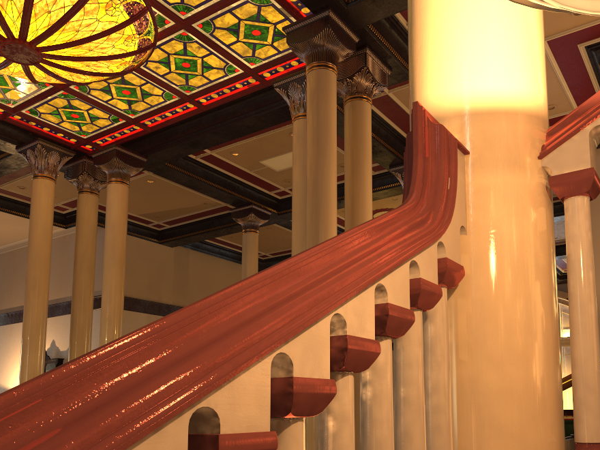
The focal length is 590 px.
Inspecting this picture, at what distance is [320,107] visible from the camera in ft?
23.3

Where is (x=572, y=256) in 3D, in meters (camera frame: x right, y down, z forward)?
(0.62, 0.07, 1.32)

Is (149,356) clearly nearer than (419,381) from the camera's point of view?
Yes

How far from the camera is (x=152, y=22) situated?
7.83 meters

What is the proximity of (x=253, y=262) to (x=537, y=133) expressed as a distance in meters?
11.7

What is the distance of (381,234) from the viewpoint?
3.51 ft

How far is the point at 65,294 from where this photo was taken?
15.6 meters

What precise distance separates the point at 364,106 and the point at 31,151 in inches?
229

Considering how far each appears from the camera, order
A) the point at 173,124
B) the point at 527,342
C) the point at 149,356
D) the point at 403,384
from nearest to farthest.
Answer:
1. the point at 149,356
2. the point at 403,384
3. the point at 527,342
4. the point at 173,124

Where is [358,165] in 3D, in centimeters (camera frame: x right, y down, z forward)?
(73, -72, 760)

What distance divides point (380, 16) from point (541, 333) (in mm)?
6551

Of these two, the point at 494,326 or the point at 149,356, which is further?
the point at 494,326

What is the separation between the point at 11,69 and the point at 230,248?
9889mm

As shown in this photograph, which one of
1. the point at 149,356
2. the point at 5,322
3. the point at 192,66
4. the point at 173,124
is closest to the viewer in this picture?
the point at 149,356

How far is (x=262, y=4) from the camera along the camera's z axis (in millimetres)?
7601

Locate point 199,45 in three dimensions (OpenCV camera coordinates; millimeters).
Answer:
(-1316, -2274, 8387)

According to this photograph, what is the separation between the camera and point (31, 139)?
35.3 feet

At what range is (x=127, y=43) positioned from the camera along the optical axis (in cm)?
785

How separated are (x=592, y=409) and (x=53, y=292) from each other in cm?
1636

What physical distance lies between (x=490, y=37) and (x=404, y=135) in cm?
936

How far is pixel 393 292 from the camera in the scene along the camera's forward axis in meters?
1.00

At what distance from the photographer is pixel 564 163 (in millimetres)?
1373

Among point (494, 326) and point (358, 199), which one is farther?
point (358, 199)
